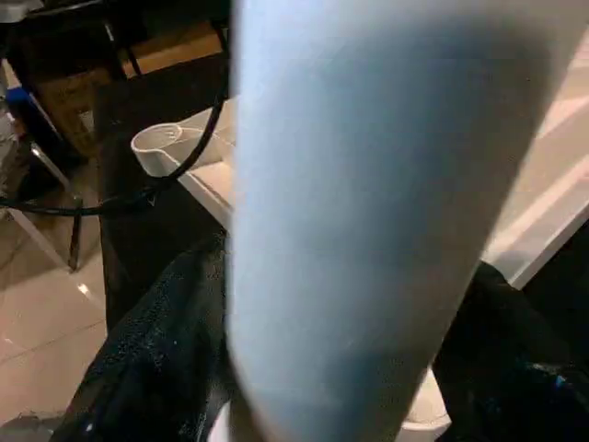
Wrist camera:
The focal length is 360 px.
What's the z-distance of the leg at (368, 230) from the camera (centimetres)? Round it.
5 centimetres

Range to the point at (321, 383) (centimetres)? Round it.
6 centimetres

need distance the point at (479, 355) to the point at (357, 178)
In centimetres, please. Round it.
5 centimetres

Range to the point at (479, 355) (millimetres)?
71 millimetres

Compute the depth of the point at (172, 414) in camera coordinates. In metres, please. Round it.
0.06 metres

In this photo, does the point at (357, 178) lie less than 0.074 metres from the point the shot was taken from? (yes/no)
yes

